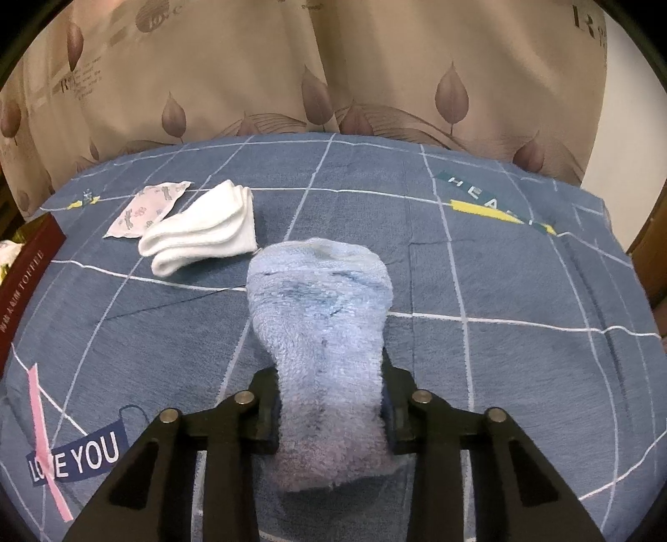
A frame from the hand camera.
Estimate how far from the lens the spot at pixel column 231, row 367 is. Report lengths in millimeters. 120 millimetres.
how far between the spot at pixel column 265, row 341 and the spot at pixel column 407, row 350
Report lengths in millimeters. 74 millimetres.
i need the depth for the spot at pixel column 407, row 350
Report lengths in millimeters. 128 millimetres.
